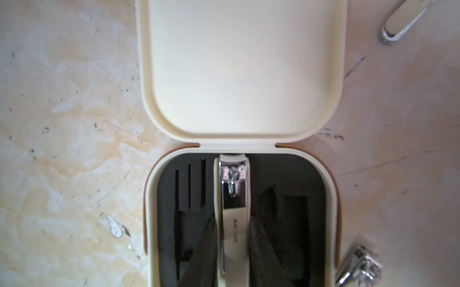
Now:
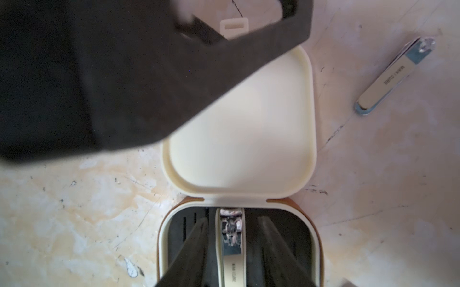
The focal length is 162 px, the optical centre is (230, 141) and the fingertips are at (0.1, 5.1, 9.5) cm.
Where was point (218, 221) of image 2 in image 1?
[217, 170]
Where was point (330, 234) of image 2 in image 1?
[344, 186]
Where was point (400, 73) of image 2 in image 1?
out of view
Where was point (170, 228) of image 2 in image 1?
[160, 182]
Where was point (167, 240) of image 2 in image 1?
[155, 195]
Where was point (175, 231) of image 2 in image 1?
[166, 186]
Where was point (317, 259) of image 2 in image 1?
[334, 211]
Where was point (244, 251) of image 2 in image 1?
[248, 205]
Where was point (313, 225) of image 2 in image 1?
[330, 173]
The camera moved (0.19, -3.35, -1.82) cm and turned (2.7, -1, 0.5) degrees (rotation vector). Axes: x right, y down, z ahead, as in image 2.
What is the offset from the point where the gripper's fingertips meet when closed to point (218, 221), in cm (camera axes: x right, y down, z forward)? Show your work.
Match in image 1: (217, 170)
Lens distortion: small
Corrected for the turn = (217, 170) rotated by (-2.7, 1, -0.5) degrees = (220, 178)
Disparity in y = 178 - 221 = -43 px
Pixels from centre = 178 - 141 = 37 px
Depth = (focal length * move down - pixels from centre * move ahead) / disparity = (162 * (-3.35) - 37 * (-1.82)) / (-43) = (-542.7 - (-67.34)) / (-43) = -475.36 / (-43) = 11.1 cm
Right of the camera ~ -0.8 cm
Down from the camera ~ 5.1 cm
Offset = (right, down, depth) - fingertips = (-0.8, 5.1, 11.1) - (0.1, 5.1, 9.5) = (-0.9, 0.0, 1.6) cm
Would the fingertips close on that exact spot? maybe
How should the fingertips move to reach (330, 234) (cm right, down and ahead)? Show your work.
Match in image 1: (344, 186)
Lens distortion: small
Corrected for the turn = (344, 186) rotated by (-2.7, 1, -0.5) degrees = (350, 194)
Disparity in y = 194 - 234 = -40 px
Pixels from centre = 194 - 141 = 53 px
Depth = (focal length * move down - pixels from centre * move ahead) / disparity = (162 * (-3.35) - 53 * (-1.82)) / (-40) = (-542.7 - (-96.46)) / (-40) = -446.24 / (-40) = 11.2 cm
Right of the camera ~ 6.9 cm
Down from the camera ~ 6.1 cm
Offset = (right, down, depth) - fingertips = (6.9, 6.1, 11.2) - (0.1, 5.1, 9.5) = (6.8, 1.0, 1.7) cm
Would the fingertips close on that exact spot? no
